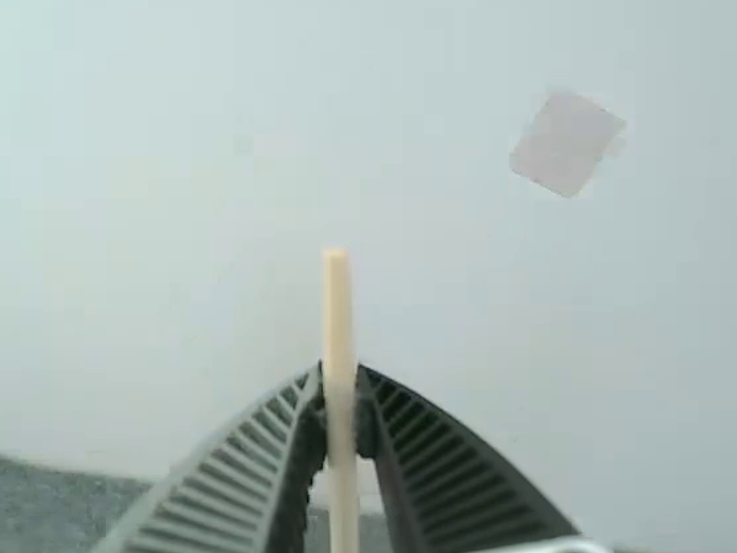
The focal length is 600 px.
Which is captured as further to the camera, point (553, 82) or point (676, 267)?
point (676, 267)

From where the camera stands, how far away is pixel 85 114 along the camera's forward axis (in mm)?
324

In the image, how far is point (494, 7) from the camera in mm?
325

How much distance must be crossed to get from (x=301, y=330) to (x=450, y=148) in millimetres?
158

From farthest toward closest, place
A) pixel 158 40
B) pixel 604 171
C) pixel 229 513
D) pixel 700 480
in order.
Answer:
pixel 700 480 → pixel 604 171 → pixel 158 40 → pixel 229 513

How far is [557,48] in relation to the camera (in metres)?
0.340

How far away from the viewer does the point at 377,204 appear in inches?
14.70

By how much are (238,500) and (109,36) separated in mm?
290

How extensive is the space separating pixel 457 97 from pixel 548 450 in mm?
321

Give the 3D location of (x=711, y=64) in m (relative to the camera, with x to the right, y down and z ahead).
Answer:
(0.205, -0.127, 0.356)

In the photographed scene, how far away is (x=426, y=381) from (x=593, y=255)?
5.98 inches

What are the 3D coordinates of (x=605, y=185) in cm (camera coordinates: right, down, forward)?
(15.4, -5.9, 38.9)

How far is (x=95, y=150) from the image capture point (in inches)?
13.14

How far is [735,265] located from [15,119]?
1.550 feet

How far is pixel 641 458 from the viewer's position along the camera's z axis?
0.535 metres

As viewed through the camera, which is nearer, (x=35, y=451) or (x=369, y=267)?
(x=369, y=267)

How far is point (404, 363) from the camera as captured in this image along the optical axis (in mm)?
442

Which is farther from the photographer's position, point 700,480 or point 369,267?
point 700,480

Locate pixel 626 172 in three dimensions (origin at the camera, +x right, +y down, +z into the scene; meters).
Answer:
(0.167, -0.067, 0.385)

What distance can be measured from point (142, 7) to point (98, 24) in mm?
24

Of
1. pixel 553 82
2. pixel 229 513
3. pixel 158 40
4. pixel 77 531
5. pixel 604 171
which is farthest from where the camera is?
pixel 77 531

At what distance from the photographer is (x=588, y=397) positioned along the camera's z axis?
486 mm

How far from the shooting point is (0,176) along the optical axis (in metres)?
0.334
